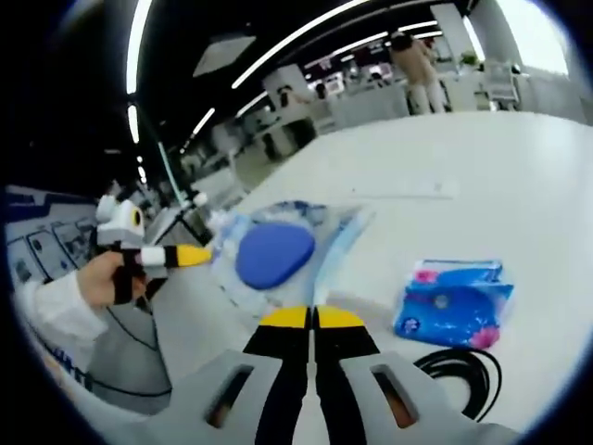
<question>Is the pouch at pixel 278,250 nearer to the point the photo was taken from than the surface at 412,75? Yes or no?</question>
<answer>Yes</answer>
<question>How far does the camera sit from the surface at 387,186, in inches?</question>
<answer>15.8 in</answer>
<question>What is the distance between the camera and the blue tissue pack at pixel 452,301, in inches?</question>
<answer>6.0 in</answer>
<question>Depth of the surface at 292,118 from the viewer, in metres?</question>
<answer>3.042 m</answer>
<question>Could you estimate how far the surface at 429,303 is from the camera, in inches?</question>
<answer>6.7 in</answer>
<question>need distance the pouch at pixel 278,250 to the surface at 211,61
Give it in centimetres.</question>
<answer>358.4 cm</answer>
